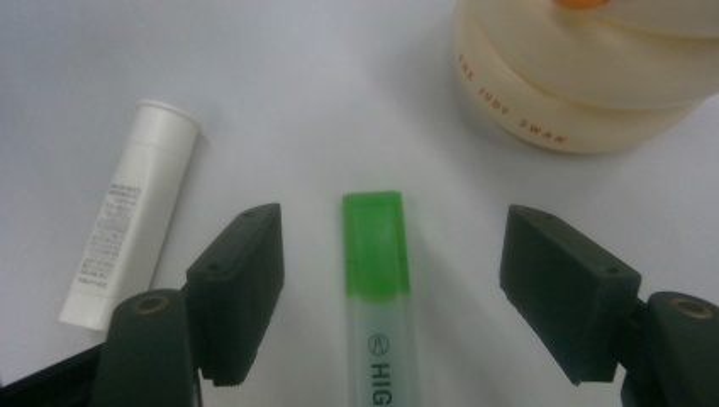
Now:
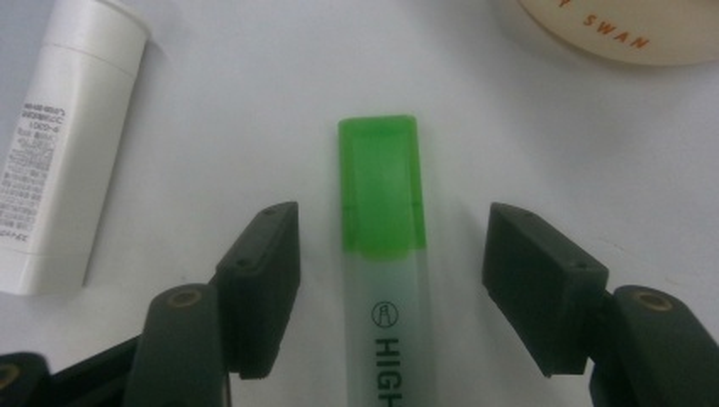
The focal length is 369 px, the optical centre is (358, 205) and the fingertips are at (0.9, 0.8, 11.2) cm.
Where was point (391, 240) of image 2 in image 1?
[382, 285]
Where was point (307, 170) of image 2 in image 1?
[318, 232]
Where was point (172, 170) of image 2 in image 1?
[212, 232]
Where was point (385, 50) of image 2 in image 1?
[379, 141]
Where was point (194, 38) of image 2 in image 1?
[232, 131]
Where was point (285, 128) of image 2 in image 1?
[301, 200]
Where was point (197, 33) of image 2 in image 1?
[235, 127]
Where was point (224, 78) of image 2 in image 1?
[255, 162]
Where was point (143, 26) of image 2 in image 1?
[196, 124]
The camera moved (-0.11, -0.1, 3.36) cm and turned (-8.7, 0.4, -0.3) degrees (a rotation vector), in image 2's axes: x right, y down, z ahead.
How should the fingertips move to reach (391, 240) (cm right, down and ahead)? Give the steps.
Match in image 1: (382, 285)
Lens distortion: small
Without the rotation = (382, 285) rotated by (8.7, -0.4, 0.3) degrees = (379, 228)
Disparity in x = 379 − 391 = -12 px
Pixels from centre = 379 − 358 = 21 px
Depth = (focal length × move right − pixels from centre × move ahead) / disparity = (369 × (-0.11) − 21 × 3.36) / (-12) = (-40.59 − 70.56) / (-12) = -111.15 / (-12) = 9.3 cm
Right of the camera = (x − centre x) × depth / focal length = (391 − 358) × 9.3 / 369 = 0.8 cm
Down from the camera = (y − centre y) × depth / focal length = (240 − 205) × 9.3 / 369 = 0.9 cm
Offset = (right, down, depth) − fingertips = (0.8, 0.9, 9.3) − (0.9, 0.8, 11.2) = (-0.1, 0.1, -1.9) cm
Between the fingers? yes
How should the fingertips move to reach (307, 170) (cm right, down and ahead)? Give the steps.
Match in image 1: (318, 232)
Lens distortion: small
Without the rotation = (318, 232) rotated by (8.7, -0.4, 0.3) degrees = (315, 176)
Disparity in x = 315 − 307 = 8 px, too small to triangulate
Depth by eye ≈ 11.8 cm
Right of the camera = (x − centre x) × depth / focal length = (307 − 358) × 11.8 / 369 = -1.6 cm
Down from the camera = (y − centre y) × depth / focal length = (170 − 205) × 11.8 / 369 = -1.1 cm
Offset = (right, down, depth) − fingertips = (-1.6, -1.1, 11.8) − (0.9, 0.8, 11.2) = (-2.5, -1.9, 0.6) cm
Between the fingers? maybe
